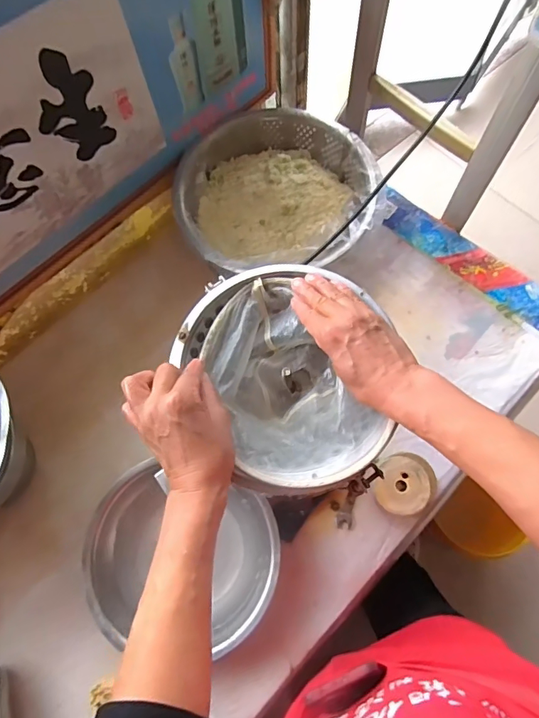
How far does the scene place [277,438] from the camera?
1.524 ft

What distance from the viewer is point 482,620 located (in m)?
1.106

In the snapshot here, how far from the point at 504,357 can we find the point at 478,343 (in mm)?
54

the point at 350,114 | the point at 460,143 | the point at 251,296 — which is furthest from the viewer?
the point at 350,114

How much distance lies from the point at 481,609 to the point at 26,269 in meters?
1.298

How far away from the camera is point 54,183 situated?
794 millimetres

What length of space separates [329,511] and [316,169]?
70.1cm

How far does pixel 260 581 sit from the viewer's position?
73.4cm

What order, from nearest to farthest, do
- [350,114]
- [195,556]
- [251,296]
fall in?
[195,556], [251,296], [350,114]

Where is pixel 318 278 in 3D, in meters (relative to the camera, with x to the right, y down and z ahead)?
(0.052, -0.086, 0.479)

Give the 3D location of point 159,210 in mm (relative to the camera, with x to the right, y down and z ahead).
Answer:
(-253, -342, 1038)

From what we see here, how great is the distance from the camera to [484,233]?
1812 millimetres

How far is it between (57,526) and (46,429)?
0.185 metres

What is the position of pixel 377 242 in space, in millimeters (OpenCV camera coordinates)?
(235, -253, 981)

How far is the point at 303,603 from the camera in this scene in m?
0.764

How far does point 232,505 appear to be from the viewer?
79.7 centimetres

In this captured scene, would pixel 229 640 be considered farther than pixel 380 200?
No

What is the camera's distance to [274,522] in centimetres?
73.6

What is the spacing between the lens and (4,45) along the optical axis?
61.1 centimetres

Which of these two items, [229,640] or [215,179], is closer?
[229,640]

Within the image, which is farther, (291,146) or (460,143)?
(291,146)

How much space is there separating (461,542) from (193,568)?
80.1 centimetres

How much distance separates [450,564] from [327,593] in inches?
21.61
